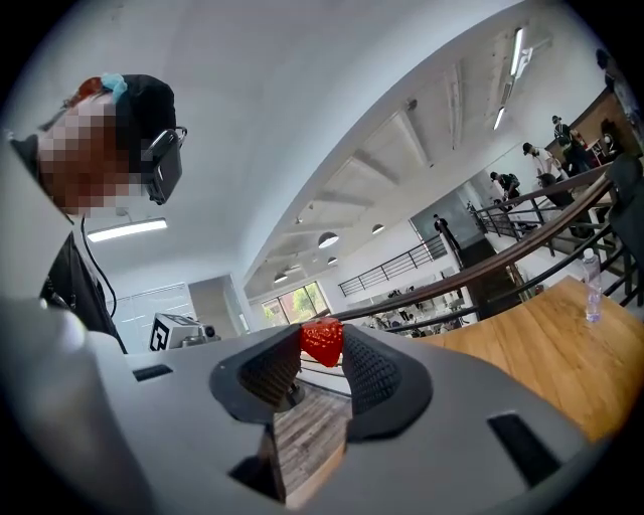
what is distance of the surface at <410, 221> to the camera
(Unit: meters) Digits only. 4.783
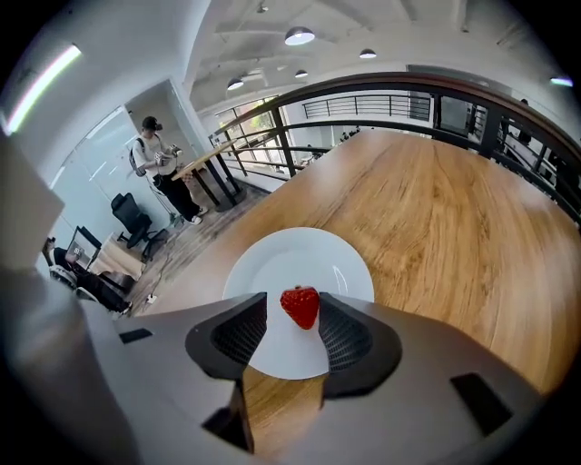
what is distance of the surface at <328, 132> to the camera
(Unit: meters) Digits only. 5.246
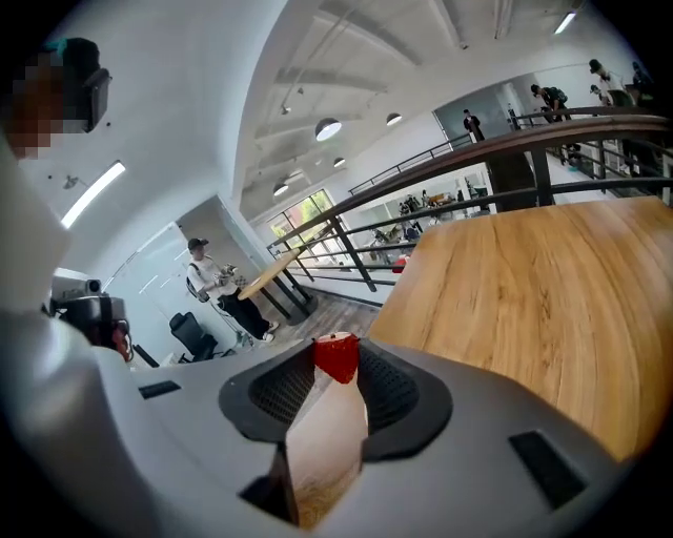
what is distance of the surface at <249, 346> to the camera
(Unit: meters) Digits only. 2.058
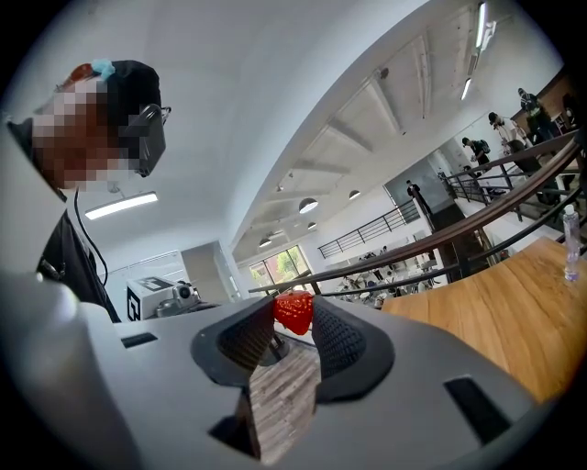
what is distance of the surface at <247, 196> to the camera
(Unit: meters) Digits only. 1.589
